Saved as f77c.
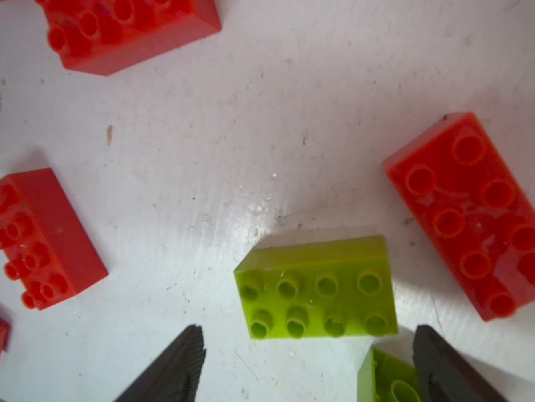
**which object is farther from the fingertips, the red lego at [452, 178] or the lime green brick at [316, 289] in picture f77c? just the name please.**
the red lego

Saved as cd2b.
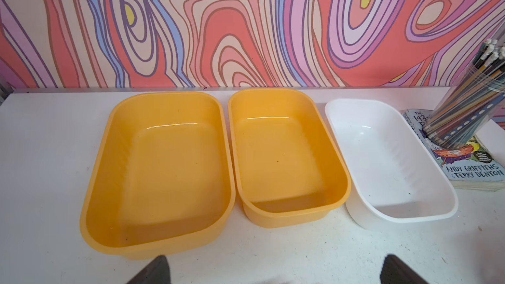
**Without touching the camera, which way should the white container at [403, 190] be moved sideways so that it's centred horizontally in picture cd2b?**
left

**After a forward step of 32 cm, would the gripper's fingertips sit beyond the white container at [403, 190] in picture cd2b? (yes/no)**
yes

